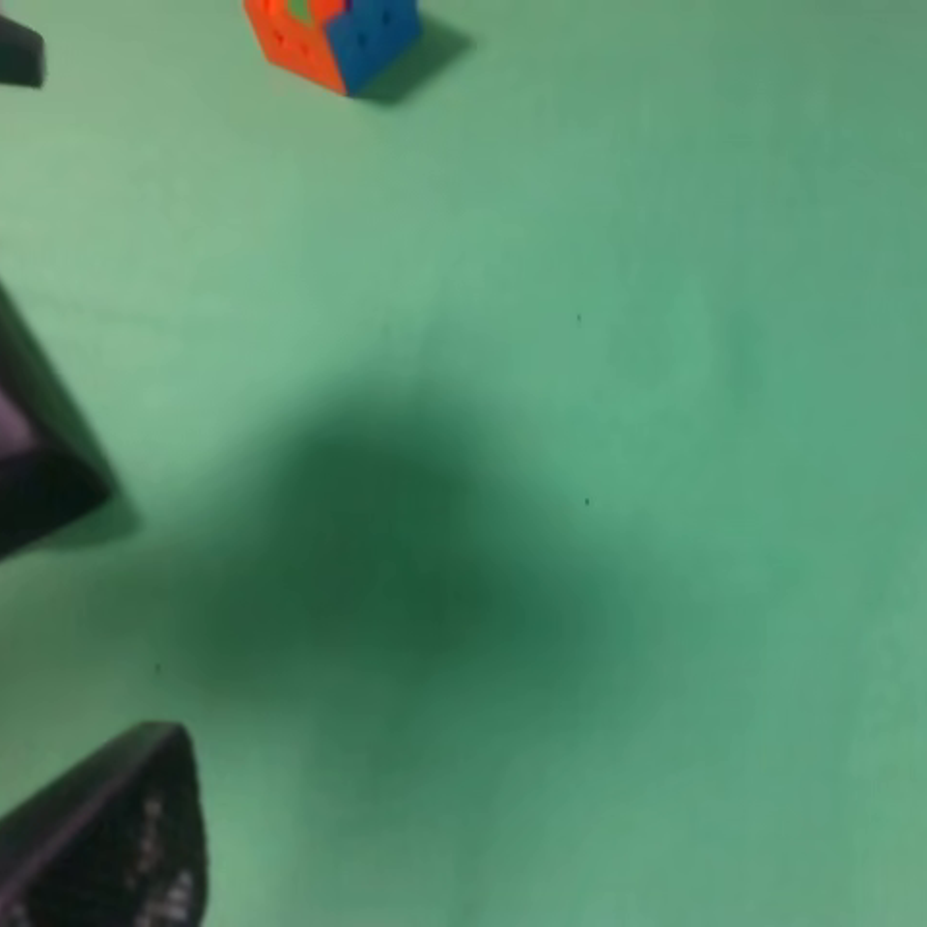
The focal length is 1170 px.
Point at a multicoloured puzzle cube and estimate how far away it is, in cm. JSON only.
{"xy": [337, 37], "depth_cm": 53.6}
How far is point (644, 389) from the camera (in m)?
0.440
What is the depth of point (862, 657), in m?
0.372
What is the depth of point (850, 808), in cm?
34.6
